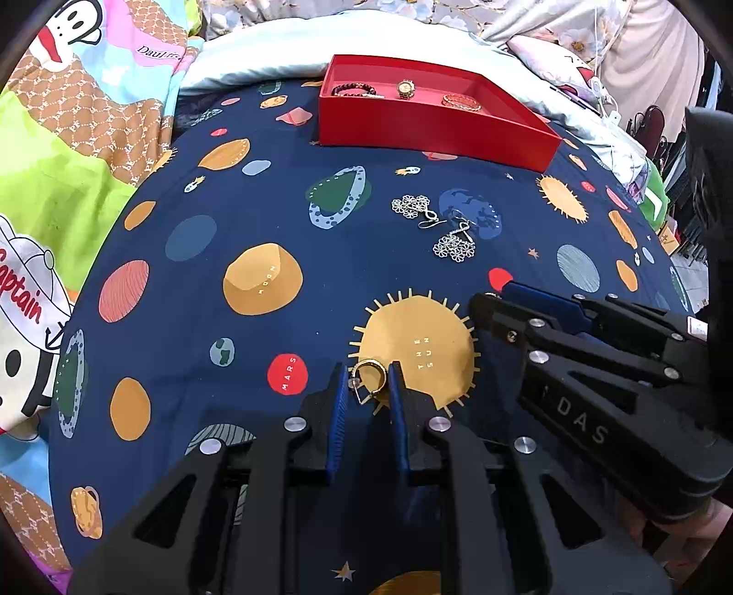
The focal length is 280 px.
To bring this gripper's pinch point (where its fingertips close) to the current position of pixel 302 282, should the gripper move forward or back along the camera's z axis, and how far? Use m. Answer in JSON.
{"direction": "forward", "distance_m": 0.019}

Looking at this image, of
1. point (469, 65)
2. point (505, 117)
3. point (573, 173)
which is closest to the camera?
point (573, 173)

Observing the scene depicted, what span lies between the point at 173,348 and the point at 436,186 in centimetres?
21.1

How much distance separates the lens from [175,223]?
0.17 metres

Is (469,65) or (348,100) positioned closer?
(348,100)

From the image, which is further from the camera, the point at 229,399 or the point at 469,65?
the point at 469,65

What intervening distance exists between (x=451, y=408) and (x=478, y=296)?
0.192ft

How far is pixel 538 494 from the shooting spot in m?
0.04

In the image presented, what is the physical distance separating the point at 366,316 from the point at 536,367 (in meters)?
0.09

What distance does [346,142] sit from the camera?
219 mm

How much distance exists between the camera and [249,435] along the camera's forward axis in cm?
10.7

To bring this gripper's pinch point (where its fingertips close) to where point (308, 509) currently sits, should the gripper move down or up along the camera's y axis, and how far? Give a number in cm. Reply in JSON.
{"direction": "down", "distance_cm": 5.5}

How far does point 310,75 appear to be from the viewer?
33.1 cm

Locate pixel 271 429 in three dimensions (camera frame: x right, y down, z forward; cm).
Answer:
(-2.7, 3.8, 7.2)

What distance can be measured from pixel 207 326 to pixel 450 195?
189 mm

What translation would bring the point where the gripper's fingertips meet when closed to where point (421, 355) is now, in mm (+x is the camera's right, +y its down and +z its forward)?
(27, -6, 4)

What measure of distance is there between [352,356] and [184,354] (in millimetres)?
88

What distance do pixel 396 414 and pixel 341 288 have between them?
0.08 metres

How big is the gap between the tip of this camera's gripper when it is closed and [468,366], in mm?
52

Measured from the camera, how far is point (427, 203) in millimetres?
192

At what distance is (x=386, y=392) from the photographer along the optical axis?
0.408 feet

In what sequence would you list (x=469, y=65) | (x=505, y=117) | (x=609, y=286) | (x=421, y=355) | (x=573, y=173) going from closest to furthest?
(x=421, y=355)
(x=609, y=286)
(x=573, y=173)
(x=505, y=117)
(x=469, y=65)

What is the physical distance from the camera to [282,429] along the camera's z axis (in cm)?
7.2

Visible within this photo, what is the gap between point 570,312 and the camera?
0.379 ft

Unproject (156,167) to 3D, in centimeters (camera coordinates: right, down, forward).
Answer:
(-21.7, -13.4, 20.8)

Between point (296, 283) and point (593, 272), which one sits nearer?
point (296, 283)

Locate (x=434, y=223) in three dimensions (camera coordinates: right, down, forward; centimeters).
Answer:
(4.6, -5.0, 18.3)
